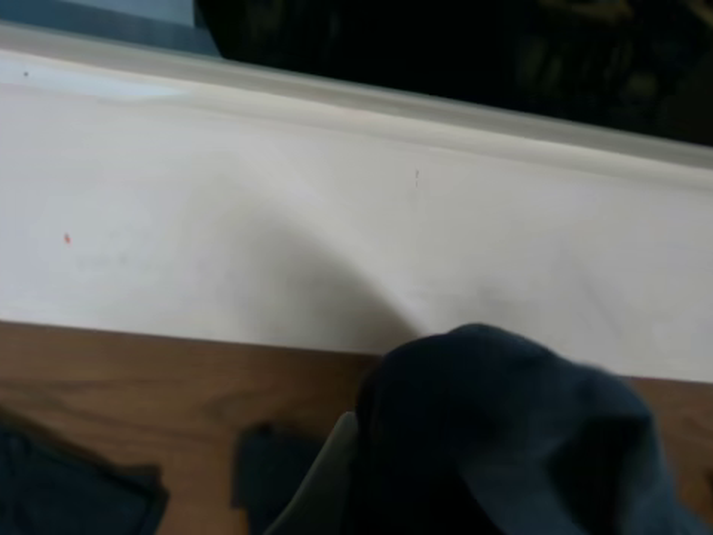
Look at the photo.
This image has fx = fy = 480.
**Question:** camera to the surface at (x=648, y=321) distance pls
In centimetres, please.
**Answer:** 63.8 centimetres

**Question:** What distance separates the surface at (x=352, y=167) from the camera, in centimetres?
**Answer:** 46.8 centimetres

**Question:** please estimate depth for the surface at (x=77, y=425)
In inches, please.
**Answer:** 22.9 inches

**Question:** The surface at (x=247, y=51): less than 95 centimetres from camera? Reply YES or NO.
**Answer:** YES

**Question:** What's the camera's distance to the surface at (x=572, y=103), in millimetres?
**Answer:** 472 millimetres

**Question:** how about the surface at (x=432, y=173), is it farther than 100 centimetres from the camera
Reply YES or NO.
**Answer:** NO

